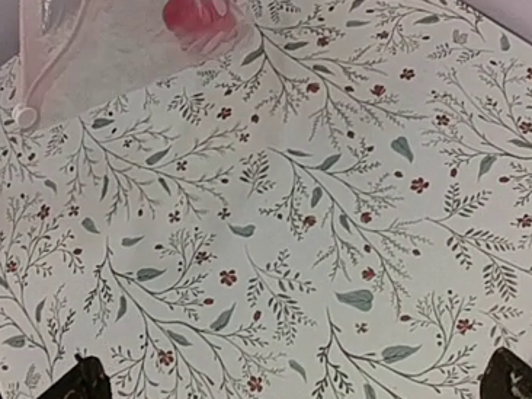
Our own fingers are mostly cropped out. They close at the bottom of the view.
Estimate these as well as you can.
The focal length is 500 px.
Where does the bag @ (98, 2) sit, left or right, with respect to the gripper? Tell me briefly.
Left, no doubt.
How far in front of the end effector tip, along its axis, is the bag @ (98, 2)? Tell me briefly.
23.7 cm forward.
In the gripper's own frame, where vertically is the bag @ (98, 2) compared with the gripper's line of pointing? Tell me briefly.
A correction of 3.6 cm up.
